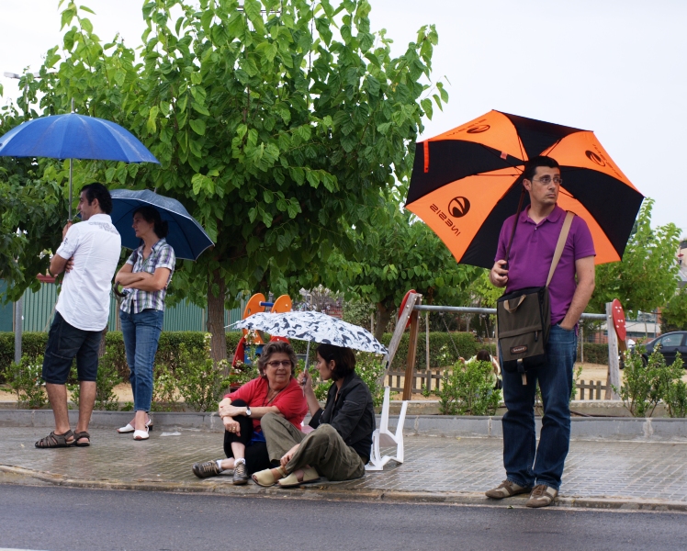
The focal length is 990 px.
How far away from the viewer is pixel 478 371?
33.6ft

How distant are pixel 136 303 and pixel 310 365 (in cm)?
296

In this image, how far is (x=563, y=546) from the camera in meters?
4.75

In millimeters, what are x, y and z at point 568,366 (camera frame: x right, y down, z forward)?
(1334, 543, 5855)

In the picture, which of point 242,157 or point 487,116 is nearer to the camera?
point 487,116

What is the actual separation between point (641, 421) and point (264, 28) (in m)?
5.25

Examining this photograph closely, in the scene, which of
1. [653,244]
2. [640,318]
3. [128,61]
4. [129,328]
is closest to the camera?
[129,328]

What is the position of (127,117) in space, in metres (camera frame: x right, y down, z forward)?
(-2.33, -1.71, 10.61)

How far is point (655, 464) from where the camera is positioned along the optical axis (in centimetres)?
733

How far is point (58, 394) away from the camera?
309 inches

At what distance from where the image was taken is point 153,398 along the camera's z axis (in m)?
10.4

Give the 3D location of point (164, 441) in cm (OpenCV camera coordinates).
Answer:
(-156, 145, 861)

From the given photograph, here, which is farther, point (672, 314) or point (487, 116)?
point (672, 314)

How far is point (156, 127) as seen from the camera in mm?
9891

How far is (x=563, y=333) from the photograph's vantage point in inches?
229

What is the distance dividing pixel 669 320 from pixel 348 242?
114 feet

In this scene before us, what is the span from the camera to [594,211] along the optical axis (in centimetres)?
648

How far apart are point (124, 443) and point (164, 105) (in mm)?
3409

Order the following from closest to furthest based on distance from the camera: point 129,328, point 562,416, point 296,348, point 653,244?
point 562,416 < point 129,328 < point 296,348 < point 653,244

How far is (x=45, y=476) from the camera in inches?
263

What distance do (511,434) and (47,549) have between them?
9.36 ft

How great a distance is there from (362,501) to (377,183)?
539 cm

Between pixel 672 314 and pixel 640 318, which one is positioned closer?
pixel 672 314
